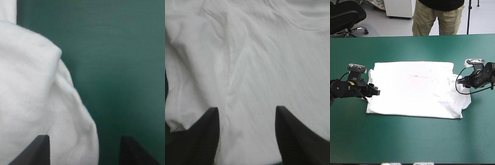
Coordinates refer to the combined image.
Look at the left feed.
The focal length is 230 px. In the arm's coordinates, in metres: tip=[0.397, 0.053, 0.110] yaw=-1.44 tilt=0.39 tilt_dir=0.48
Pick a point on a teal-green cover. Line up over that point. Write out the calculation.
Teal-green cover: at (157, 61)
Going straight down, the gripper lands at: (88, 143)
Gap right in the image ≈ 0.041 m
Gap up in the image ≈ 0.052 m
Image right, in the arm's axes = (cos(yaw), sin(yaw)) = (cos(-1.44), sin(-1.44)) = (0.130, -0.991)
Image up, in the arm's axes = (-sin(yaw), cos(yaw)) = (0.991, 0.130)
Move = gap right × image right + gap up × image up = 0.041 × (0.130, -0.991) + 0.052 × (0.991, 0.130) = (0.057, -0.034) m
Target = tip + move = (0.397, 0.053) + (0.057, -0.034) = (0.454, 0.019) m
Distance to move = √(0.057² + (-0.034)²) = 0.066 m
Lined up before the move (within 0.02 m)? 0.066 ≥ 0.02, so no
